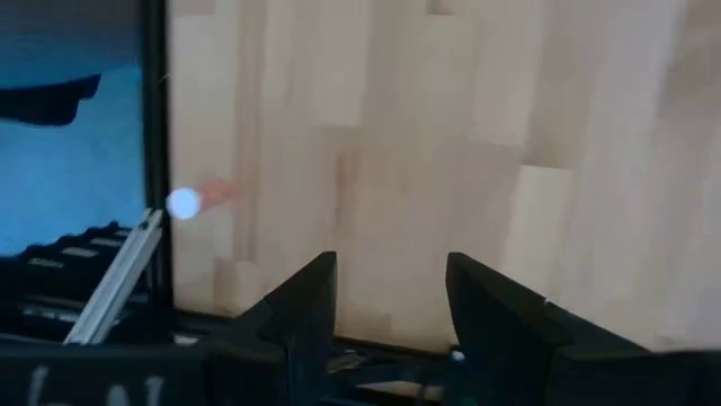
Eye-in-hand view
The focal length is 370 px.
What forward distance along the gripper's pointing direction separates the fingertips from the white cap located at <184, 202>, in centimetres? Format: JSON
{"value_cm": 18.4}
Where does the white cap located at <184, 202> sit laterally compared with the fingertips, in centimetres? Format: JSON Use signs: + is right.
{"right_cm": -15.9}
